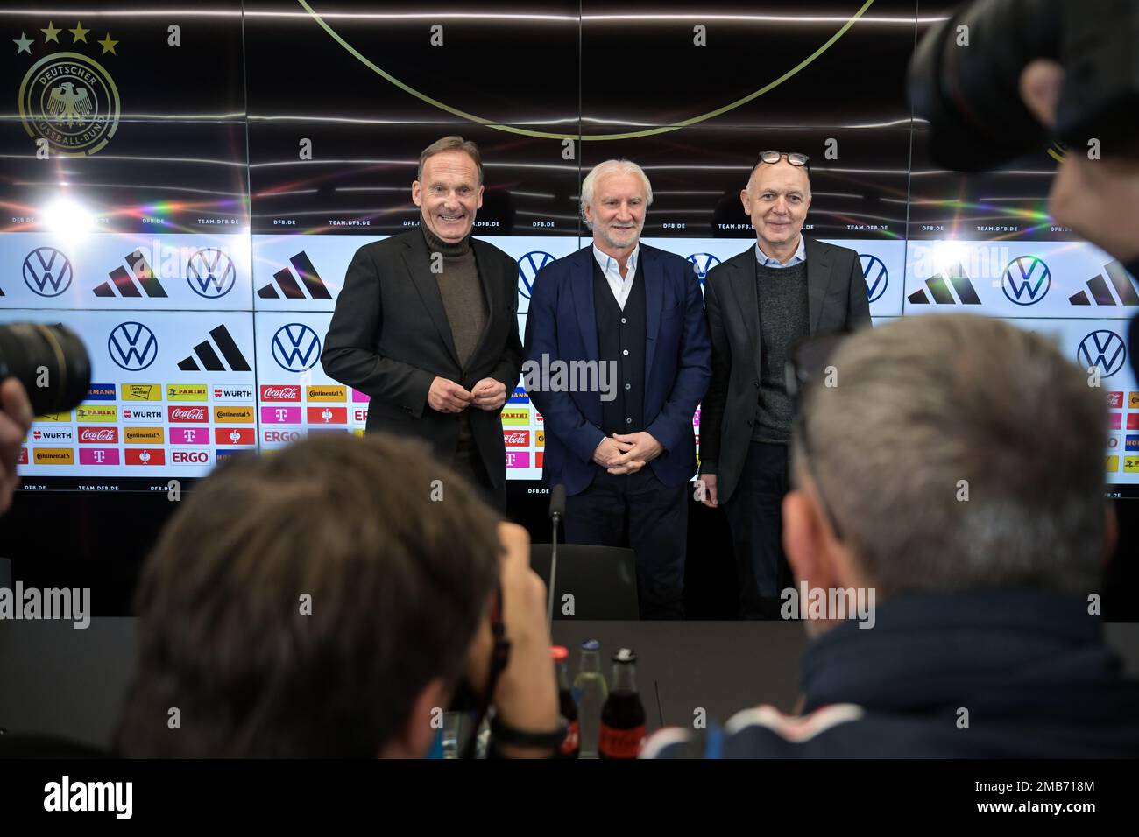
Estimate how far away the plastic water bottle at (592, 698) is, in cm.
142.3
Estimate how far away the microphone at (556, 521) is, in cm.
173.4
